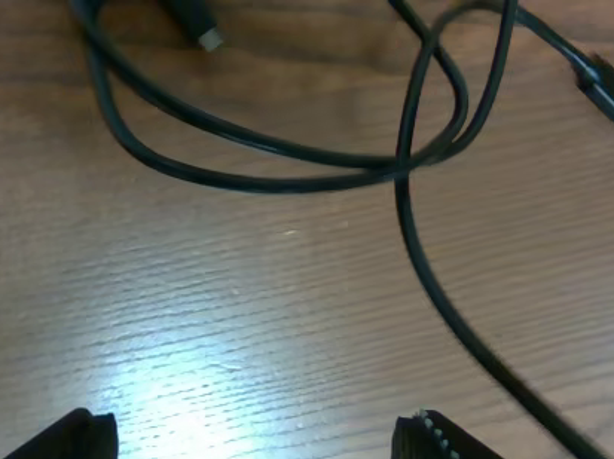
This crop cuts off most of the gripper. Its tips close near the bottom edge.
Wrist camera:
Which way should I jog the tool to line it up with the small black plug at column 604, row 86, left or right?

Right.

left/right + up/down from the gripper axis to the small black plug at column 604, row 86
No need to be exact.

6 inches to the right, 2 inches up.

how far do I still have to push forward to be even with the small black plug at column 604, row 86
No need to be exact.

~6 inches.

